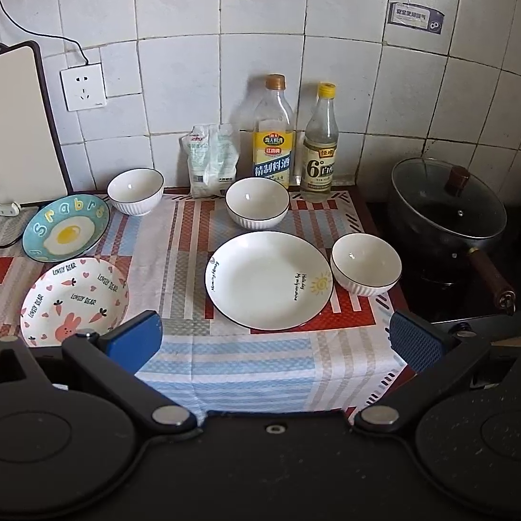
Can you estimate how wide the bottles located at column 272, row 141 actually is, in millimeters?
About 73 mm

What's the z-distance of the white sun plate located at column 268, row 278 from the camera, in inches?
About 23.0 in

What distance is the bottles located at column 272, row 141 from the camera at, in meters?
About 0.643 m

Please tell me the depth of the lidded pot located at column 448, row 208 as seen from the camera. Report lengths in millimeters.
About 593 mm

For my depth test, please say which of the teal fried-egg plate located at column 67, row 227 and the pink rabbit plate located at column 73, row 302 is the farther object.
The teal fried-egg plate

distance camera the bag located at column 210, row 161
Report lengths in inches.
About 27.5 in

